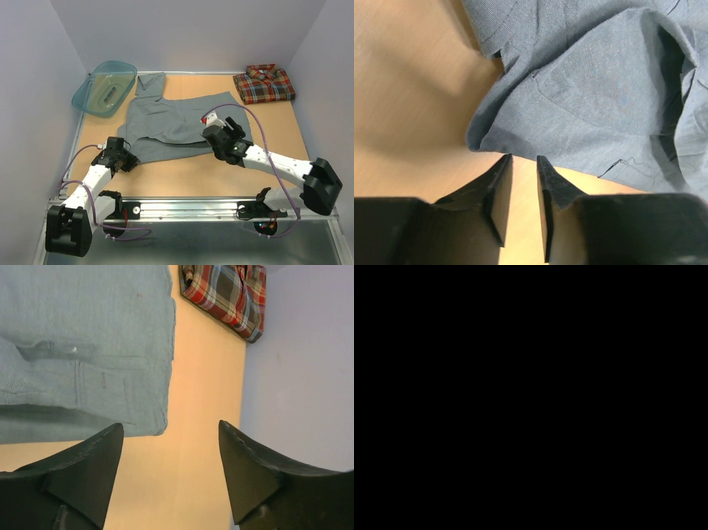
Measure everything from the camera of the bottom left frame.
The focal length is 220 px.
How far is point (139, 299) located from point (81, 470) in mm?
291

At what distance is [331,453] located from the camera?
406mm

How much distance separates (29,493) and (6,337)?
0.660ft

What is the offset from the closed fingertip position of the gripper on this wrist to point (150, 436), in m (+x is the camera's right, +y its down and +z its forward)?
(-0.036, 0.037, 0.177)

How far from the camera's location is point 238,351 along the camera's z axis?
21.28 inches

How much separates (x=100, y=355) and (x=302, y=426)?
0.412 metres

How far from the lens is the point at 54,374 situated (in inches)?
8.93

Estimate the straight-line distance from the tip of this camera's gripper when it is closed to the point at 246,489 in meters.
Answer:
0.069

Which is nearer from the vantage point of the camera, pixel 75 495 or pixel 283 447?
pixel 75 495

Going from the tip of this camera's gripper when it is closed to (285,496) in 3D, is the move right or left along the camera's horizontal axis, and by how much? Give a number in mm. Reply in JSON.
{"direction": "right", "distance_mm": 34}

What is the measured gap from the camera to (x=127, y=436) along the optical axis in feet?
0.969

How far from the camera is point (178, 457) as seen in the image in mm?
370

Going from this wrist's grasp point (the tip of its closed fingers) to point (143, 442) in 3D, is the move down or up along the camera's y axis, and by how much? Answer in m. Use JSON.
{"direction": "down", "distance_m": 0.043}

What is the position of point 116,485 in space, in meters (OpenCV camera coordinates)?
(-0.079, 0.112, 0.280)

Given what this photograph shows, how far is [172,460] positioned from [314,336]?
41.3cm

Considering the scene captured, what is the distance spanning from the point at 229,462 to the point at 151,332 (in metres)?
0.263

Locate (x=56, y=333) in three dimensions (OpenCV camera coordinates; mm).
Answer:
(-131, -70, 232)

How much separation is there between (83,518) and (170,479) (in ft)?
0.909

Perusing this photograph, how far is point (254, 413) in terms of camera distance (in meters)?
0.523

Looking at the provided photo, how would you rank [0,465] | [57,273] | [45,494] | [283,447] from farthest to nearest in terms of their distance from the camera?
[283,447] → [57,273] → [0,465] → [45,494]

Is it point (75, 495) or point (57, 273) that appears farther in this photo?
point (57, 273)

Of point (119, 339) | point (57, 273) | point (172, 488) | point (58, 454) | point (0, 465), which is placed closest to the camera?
point (58, 454)

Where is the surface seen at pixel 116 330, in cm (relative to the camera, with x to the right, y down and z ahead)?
(-8.1, -9.1, 29.0)

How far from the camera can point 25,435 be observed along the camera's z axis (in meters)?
0.207

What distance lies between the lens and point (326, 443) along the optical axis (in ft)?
1.363

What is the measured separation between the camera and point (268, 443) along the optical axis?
484 mm

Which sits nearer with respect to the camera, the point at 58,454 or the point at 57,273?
the point at 58,454
